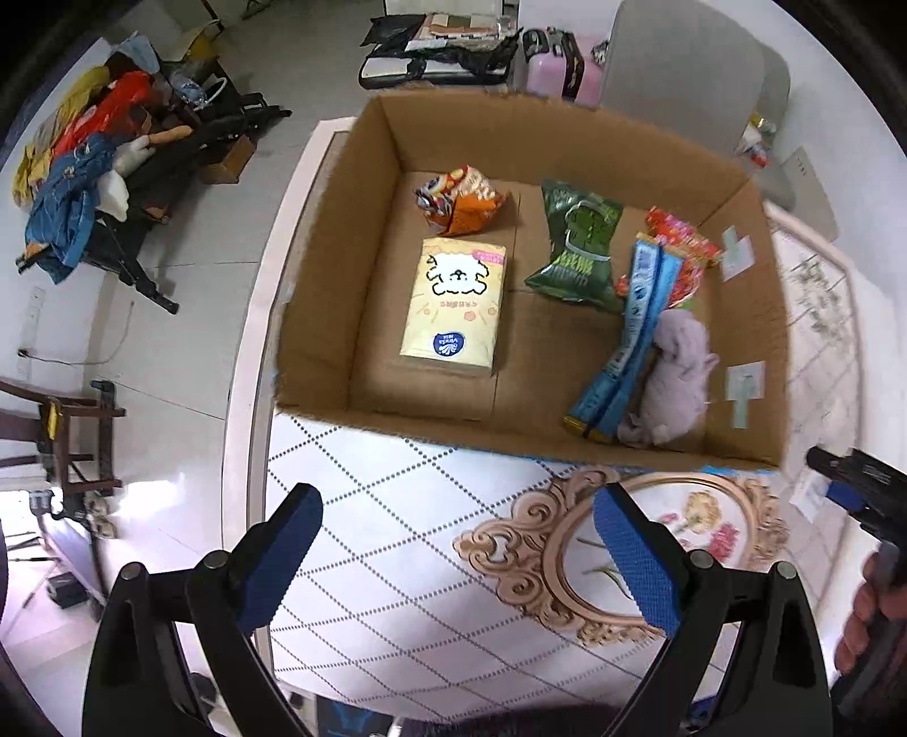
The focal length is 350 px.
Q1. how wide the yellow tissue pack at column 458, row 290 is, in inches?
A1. 2.5 inches.

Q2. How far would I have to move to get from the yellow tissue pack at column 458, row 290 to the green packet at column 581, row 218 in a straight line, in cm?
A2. 12.0 centimetres.

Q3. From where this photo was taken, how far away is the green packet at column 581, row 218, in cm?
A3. 24.3 centimetres.

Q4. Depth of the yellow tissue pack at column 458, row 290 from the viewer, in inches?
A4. 9.2 inches.

